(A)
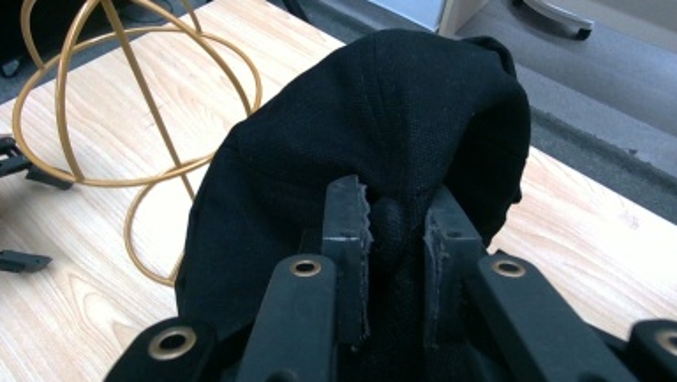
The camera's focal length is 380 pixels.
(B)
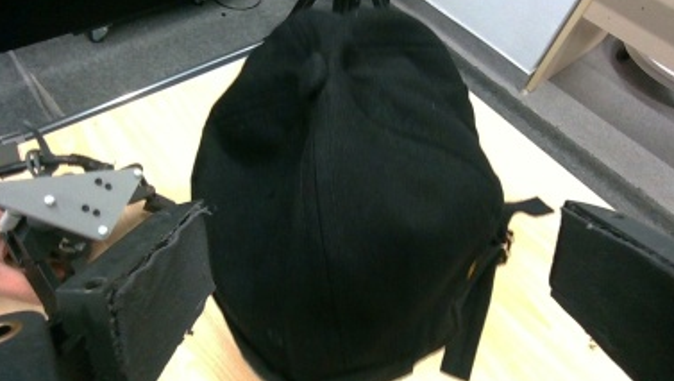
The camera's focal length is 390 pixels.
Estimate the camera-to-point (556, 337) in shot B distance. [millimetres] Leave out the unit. 364
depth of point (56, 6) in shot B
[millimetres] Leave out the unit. 1237
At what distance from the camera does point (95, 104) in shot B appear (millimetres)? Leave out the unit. 1262
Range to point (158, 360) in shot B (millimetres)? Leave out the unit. 71
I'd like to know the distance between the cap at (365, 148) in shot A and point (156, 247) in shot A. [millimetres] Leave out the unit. 353
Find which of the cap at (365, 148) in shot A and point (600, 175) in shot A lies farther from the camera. point (600, 175) in shot A
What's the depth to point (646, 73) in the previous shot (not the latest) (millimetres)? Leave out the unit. 1547
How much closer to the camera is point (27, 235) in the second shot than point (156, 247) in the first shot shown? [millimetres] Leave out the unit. 130
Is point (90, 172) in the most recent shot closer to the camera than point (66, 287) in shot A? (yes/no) yes
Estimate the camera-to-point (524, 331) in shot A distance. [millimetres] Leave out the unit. 54
